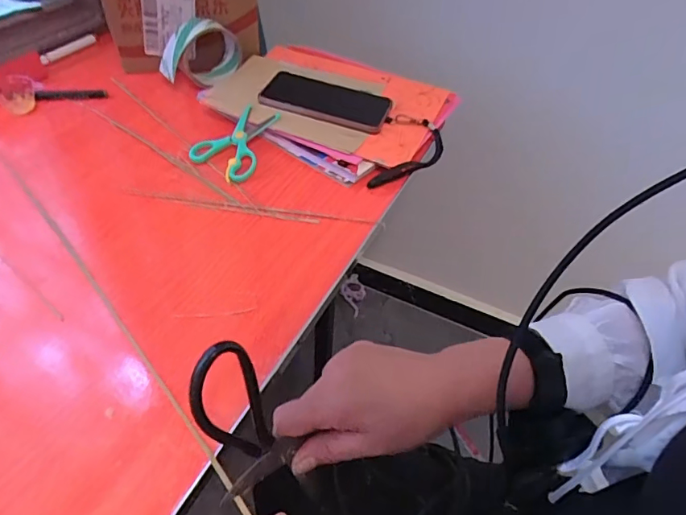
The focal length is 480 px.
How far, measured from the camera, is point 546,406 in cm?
35.7

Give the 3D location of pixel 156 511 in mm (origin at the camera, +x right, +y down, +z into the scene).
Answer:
(-121, 165, 315)

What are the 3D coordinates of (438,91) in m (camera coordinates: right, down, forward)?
(0.137, -0.238, 0.691)

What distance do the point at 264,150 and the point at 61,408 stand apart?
0.358 meters

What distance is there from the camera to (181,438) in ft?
1.125

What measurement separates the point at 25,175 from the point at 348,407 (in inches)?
18.82

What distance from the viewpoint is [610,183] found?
62.3cm

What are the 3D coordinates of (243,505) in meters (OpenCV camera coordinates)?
(-0.066, 0.164, 0.319)

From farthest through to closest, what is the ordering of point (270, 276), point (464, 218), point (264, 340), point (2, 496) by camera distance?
1. point (464, 218)
2. point (270, 276)
3. point (264, 340)
4. point (2, 496)

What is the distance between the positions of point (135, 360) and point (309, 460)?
0.521ft

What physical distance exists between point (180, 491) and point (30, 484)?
9.9 cm

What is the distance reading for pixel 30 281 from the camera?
1.436 feet

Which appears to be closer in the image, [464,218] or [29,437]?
[29,437]

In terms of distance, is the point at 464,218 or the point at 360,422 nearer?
the point at 360,422

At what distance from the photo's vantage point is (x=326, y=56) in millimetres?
729

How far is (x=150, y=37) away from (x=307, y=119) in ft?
0.896

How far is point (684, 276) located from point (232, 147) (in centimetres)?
46.8

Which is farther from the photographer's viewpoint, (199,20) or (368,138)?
(199,20)

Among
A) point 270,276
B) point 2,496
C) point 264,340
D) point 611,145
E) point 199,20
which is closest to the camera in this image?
point 2,496

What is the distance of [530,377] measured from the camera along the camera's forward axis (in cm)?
34.8

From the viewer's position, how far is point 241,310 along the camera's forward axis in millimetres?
433

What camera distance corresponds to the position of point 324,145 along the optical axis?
582 mm

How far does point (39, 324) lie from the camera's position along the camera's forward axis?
0.403 meters
